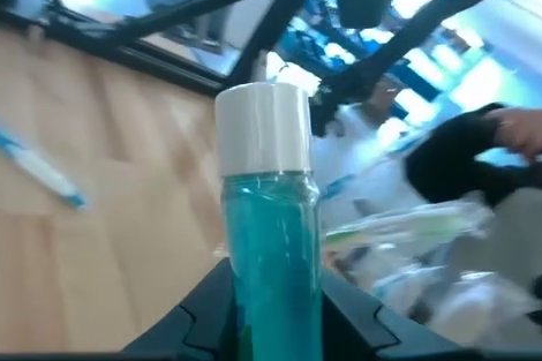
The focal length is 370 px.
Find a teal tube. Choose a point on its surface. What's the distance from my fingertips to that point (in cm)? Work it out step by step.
Where the fingertips would meet: pixel (271, 268), depth ≈ 11.0 cm
Teal tube: pixel (271, 198), depth ≈ 8.1 cm
Forward = object depth - fingertip depth = 8.1 - 11.0 = -2.9 cm
Right of the fingertips ≈ -0.3 cm
Down from the fingertips ≈ -2.0 cm
Total distance = √(forward² + right² + down²) = √((-2.9)² + (-0.3)² + (-2.0)²) = 3.5 cm
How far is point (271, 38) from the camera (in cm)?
58.3
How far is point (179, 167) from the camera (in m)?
0.413
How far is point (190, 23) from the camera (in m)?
0.518
